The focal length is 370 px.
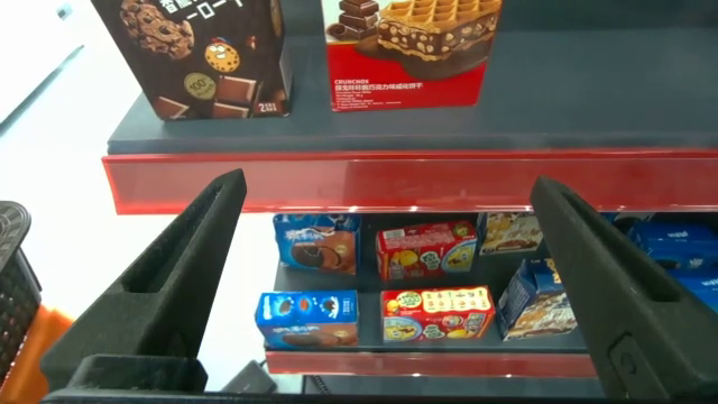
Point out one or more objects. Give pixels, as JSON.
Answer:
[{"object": "red strip", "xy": [415, 178]}]

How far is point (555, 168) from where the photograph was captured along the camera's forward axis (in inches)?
9.21
